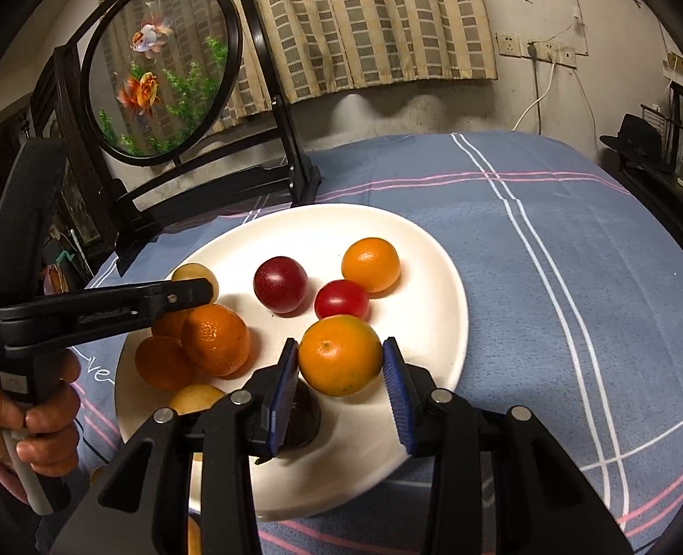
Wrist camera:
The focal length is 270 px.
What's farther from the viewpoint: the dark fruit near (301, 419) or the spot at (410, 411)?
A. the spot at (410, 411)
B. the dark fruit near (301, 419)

B. the dark fruit near (301, 419)

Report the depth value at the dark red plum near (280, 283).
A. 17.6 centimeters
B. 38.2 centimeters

A. 17.6 centimeters

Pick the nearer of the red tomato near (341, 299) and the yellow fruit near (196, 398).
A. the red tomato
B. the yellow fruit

B. the yellow fruit

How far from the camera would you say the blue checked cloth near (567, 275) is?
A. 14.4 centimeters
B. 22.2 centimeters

A. 14.4 centimeters

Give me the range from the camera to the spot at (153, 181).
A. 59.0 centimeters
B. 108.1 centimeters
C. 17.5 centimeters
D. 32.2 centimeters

D. 32.2 centimeters

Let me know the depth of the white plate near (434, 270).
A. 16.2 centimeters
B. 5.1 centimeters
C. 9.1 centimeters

A. 16.2 centimeters

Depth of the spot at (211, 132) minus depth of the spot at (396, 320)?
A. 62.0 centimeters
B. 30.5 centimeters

A. 62.0 centimeters

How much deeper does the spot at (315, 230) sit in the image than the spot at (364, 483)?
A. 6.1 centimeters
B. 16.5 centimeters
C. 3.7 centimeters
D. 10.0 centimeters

B. 16.5 centimeters

